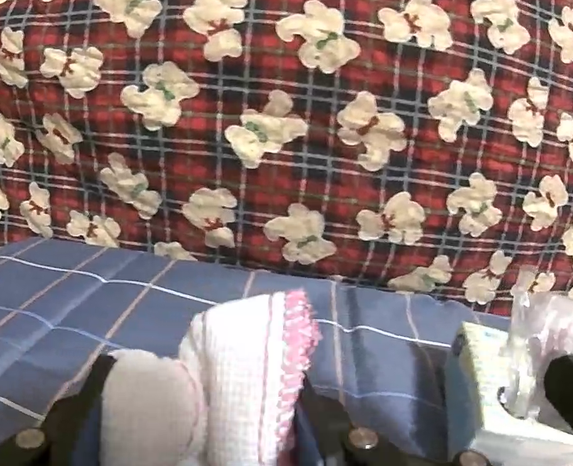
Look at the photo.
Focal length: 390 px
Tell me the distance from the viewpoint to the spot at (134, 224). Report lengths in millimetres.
425
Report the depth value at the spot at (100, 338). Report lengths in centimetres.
25.9
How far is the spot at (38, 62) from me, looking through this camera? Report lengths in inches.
12.8
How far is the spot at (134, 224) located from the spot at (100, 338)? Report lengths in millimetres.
193
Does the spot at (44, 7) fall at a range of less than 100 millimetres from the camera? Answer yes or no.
No.
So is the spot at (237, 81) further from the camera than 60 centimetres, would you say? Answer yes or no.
No.
